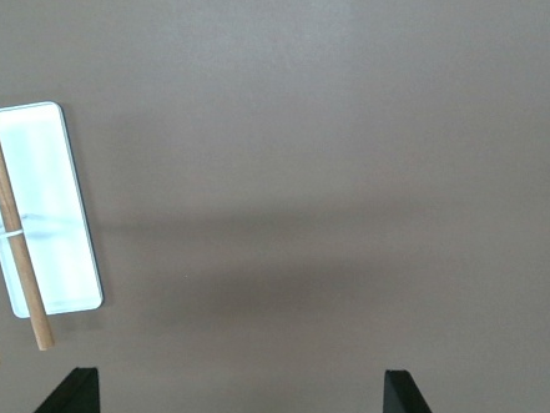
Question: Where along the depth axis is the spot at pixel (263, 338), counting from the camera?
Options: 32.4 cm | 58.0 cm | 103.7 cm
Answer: 58.0 cm

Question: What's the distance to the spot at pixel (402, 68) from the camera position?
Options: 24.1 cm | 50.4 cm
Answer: 50.4 cm

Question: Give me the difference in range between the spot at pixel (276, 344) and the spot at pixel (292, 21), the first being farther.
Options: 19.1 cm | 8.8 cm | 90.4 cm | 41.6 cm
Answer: 8.8 cm

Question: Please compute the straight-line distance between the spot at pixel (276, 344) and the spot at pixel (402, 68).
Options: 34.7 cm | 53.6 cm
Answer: 34.7 cm

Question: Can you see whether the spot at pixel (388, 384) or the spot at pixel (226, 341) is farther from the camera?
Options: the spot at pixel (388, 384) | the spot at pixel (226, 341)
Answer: the spot at pixel (226, 341)

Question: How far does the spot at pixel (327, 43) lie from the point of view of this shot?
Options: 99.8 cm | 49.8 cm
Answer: 49.8 cm

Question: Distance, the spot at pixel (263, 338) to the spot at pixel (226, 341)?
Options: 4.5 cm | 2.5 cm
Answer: 4.5 cm

